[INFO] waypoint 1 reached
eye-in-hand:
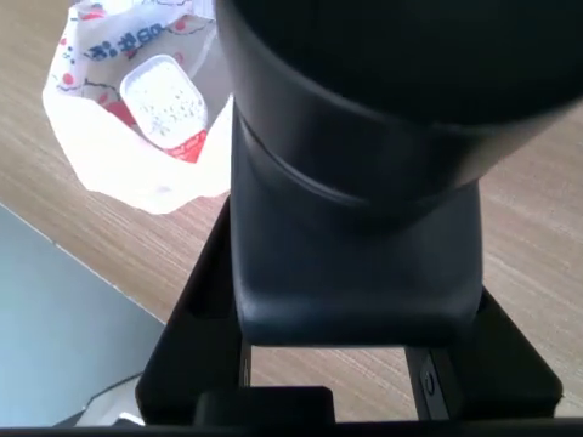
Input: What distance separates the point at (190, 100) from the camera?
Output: 13.8 inches
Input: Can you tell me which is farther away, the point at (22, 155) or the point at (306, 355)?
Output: The point at (22, 155)
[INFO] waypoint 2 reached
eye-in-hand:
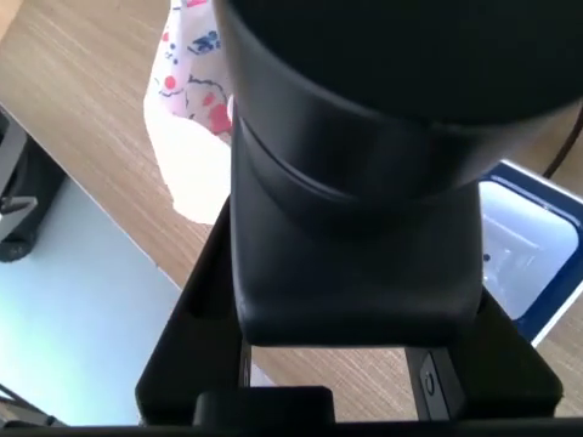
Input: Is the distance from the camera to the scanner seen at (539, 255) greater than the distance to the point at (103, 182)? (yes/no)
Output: No
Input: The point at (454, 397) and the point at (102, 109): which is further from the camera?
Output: The point at (102, 109)
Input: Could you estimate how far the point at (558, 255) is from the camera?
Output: 9.2 inches
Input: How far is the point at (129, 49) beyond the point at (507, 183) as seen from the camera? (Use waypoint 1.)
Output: 2.8 inches
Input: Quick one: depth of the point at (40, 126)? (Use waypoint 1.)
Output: 18.9 inches
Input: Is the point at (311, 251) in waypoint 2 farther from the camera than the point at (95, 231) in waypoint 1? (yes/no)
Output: No
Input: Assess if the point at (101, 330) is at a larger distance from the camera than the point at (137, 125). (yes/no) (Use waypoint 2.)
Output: Yes
